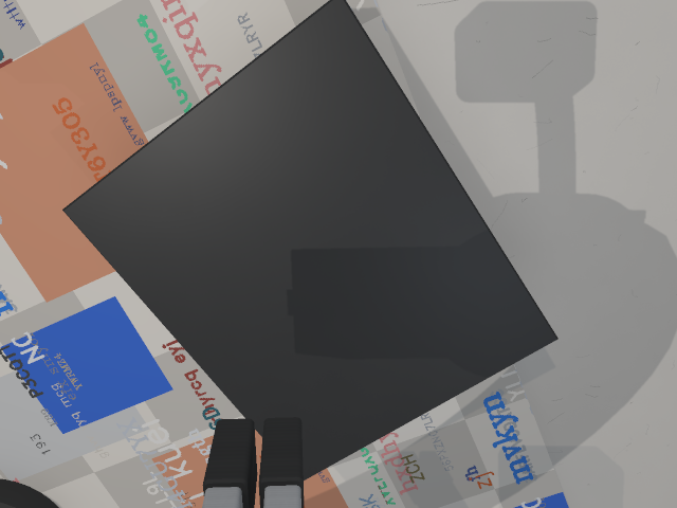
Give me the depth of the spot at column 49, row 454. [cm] about 31.6 cm
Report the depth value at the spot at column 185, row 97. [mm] about 251 mm
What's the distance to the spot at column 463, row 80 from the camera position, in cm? about 25.7 cm
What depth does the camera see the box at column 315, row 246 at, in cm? about 21.4 cm
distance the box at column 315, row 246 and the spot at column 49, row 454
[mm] about 235 mm
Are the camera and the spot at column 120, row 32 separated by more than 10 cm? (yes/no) yes
